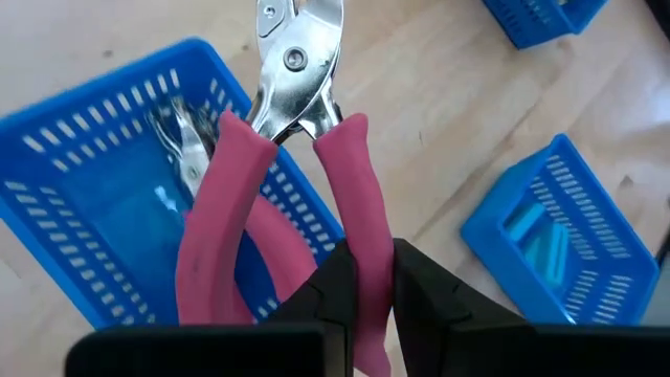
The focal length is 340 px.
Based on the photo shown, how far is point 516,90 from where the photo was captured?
0.34 m

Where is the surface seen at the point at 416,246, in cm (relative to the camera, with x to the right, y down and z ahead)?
(6.2, 4.3, 26.8)

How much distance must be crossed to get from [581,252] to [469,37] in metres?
0.24

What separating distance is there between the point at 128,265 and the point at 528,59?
406mm

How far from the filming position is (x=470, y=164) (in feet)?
0.99

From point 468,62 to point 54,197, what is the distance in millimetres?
334

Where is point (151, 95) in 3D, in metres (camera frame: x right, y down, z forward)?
(-0.101, -0.052, 0.182)

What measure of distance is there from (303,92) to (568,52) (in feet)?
1.41

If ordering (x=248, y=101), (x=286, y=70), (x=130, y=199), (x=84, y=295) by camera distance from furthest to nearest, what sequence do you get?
(x=130, y=199), (x=248, y=101), (x=84, y=295), (x=286, y=70)

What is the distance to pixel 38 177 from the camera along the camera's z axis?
0.546 feet

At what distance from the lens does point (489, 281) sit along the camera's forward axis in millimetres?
289

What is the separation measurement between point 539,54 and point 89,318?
443 millimetres

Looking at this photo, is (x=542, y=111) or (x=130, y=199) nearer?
(x=130, y=199)

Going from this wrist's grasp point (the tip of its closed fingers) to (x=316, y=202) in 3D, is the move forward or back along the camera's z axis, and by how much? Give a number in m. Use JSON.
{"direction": "forward", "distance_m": 0.072}

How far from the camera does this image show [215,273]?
0.284 feet

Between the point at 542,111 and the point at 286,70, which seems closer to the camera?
the point at 286,70

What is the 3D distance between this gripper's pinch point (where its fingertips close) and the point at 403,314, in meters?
0.03

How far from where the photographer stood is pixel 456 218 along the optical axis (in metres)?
0.29

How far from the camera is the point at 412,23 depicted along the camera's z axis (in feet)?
0.99

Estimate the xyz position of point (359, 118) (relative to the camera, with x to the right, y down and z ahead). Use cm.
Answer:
(0.6, -1.9, 8.9)

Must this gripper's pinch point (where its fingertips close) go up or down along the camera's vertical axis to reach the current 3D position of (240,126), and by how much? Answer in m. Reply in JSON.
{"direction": "up", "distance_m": 0.036}

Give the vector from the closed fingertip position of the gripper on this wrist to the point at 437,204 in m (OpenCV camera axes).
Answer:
(0.072, -0.009, 0.172)

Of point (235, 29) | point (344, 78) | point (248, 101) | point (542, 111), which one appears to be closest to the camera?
point (248, 101)

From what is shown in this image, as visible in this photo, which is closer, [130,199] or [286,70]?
[286,70]

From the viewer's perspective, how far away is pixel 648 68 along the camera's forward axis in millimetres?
450

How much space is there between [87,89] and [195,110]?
5.1 centimetres

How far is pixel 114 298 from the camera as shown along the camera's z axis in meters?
0.16
